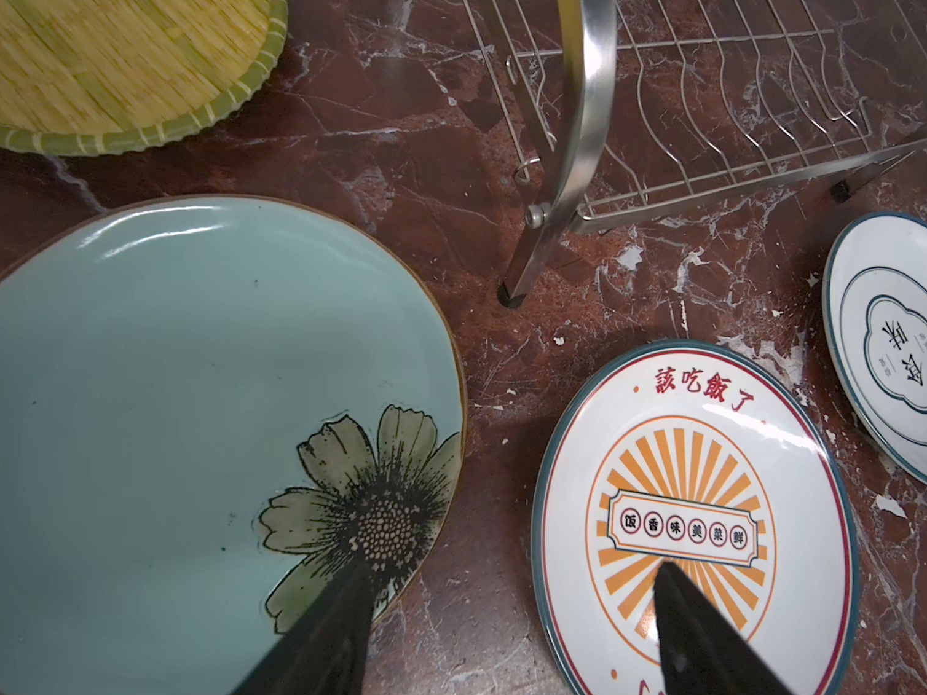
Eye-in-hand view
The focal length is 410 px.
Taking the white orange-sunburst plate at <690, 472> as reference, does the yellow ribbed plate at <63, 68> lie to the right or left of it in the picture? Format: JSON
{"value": "left"}
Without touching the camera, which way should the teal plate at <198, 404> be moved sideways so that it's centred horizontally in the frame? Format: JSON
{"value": "right"}
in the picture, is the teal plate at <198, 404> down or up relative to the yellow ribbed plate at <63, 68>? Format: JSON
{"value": "down"}
